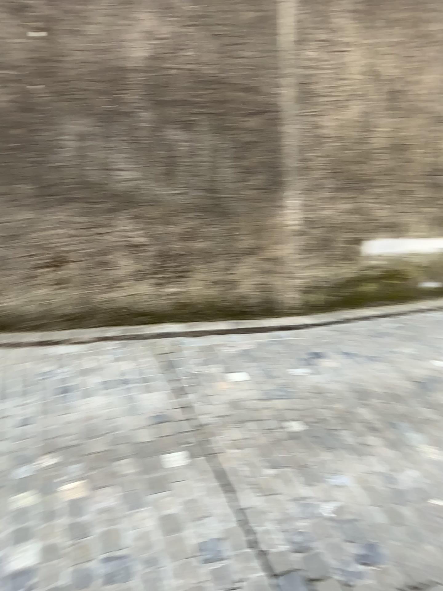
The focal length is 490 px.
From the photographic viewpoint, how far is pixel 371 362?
3016mm

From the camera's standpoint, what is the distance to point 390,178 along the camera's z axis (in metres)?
3.71

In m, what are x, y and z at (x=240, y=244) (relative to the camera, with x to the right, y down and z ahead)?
(0.12, -0.34, 3.42)

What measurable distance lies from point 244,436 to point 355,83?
2560mm

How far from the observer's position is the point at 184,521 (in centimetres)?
177

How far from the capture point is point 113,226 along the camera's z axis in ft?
10.5

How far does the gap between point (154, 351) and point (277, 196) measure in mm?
1347

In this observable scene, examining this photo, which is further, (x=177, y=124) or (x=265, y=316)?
(x=265, y=316)

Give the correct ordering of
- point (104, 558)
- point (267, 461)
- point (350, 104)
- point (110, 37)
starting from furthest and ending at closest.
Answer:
point (350, 104) > point (110, 37) > point (267, 461) > point (104, 558)

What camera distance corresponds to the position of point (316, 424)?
2357 mm

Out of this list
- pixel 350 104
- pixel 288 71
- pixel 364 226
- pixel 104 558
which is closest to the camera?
pixel 104 558

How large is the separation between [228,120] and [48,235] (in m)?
1.38

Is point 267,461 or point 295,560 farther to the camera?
point 267,461

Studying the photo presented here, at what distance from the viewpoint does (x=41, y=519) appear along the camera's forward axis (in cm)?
176

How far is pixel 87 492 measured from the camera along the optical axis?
6.22 feet

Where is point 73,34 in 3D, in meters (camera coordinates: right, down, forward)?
(-0.88, -1.54, 2.92)

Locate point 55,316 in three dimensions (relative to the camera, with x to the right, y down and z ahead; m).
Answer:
(-1.12, 0.15, 3.28)

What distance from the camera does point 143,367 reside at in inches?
113

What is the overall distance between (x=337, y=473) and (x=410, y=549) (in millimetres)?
412

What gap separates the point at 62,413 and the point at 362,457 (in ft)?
4.64

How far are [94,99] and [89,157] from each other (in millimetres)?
345

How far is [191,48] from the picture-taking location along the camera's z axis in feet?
10.1

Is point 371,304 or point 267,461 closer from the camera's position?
point 267,461
